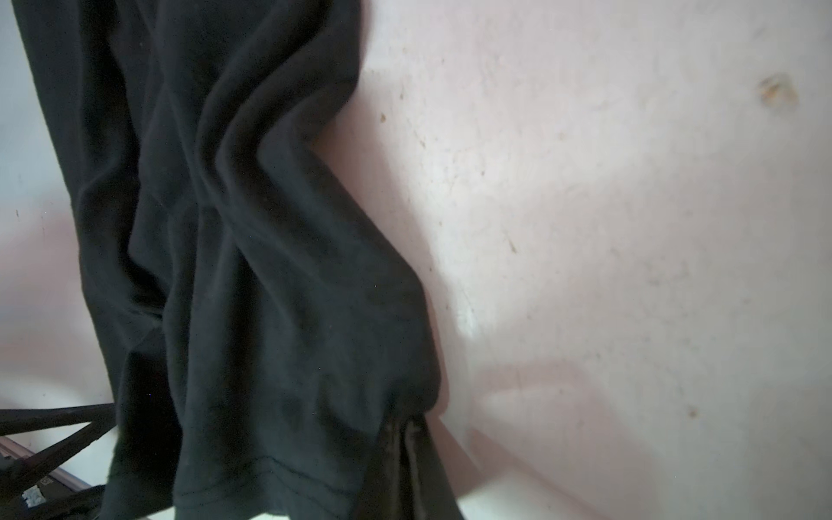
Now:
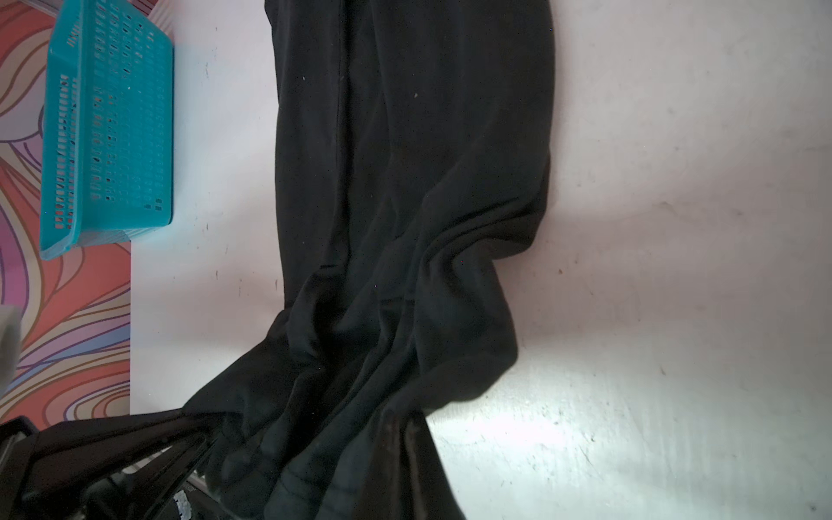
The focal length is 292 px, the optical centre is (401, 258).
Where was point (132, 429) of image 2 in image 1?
moved
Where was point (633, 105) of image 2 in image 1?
out of view
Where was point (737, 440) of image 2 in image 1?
[600, 327]
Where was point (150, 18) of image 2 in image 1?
out of view
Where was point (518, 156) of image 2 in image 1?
out of view
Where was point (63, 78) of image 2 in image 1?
out of view
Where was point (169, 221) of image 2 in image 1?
out of view
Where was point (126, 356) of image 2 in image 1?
out of view
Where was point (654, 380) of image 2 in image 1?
[501, 261]
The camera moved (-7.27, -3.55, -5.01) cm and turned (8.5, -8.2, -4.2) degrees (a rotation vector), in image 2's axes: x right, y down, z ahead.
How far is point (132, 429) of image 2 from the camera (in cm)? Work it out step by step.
Same point in image 1: it moved, so can't triangulate
Depth by eye ≈ 16.7 cm
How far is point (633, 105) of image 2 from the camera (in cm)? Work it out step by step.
Same point in image 1: out of view, so can't triangulate
Depth by eye ≈ 13.8 cm
